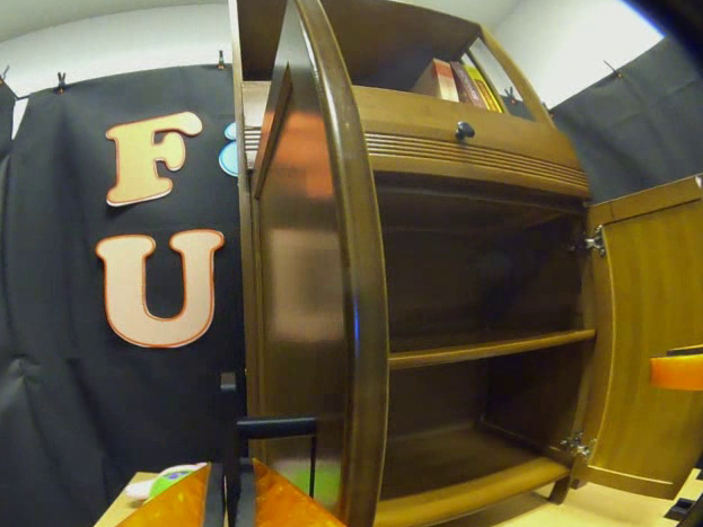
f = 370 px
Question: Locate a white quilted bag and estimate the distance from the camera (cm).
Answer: I can't spot any white quilted bag.

Question: Is the point at (1, 431) less than 31 centimeters out from the lens? Return a boolean.
Answer: false

Question: Point to the shoe cabinet, then give the depth in cm.
Answer: (471, 170), 45.2 centimeters

